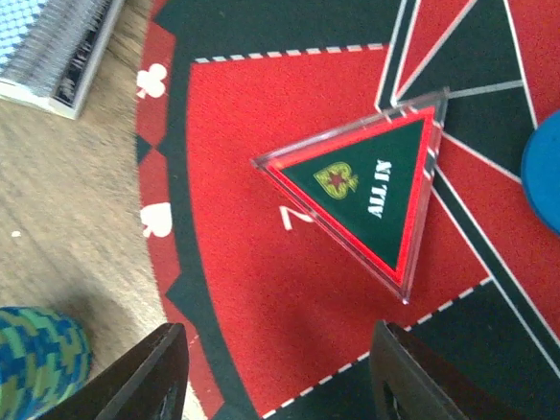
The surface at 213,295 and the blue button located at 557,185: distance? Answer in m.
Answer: 0.118
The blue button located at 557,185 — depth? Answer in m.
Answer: 0.116
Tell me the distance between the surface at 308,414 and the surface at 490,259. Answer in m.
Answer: 0.078
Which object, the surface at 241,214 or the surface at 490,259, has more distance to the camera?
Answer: surface at 241,214
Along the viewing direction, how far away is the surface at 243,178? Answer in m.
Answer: 0.141
